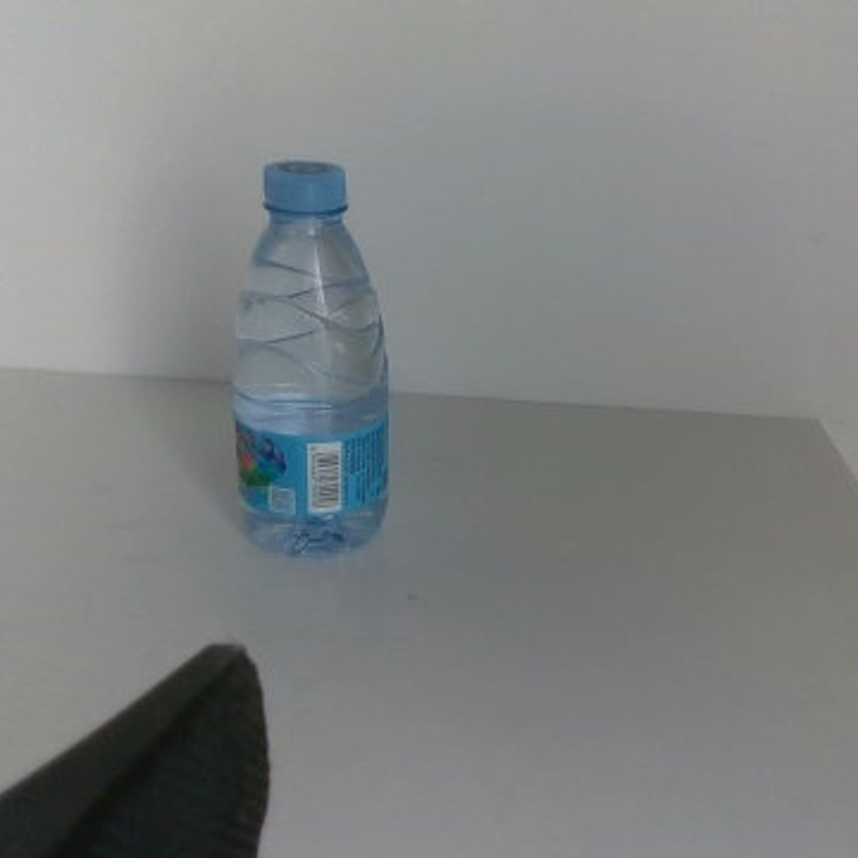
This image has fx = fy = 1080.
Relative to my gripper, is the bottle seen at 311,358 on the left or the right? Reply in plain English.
Left, that's it.
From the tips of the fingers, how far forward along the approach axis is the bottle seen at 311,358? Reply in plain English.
About 33.9 centimeters.
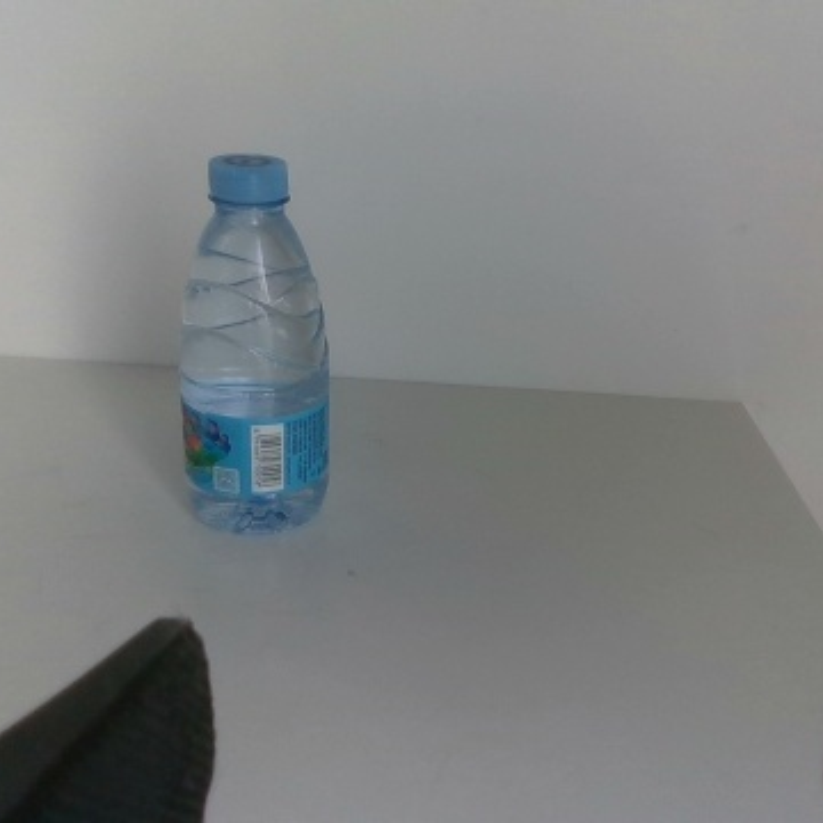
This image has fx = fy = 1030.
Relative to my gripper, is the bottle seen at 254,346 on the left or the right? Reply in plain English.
Left, that's it.
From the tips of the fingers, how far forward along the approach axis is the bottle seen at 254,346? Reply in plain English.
About 33.9 centimeters.
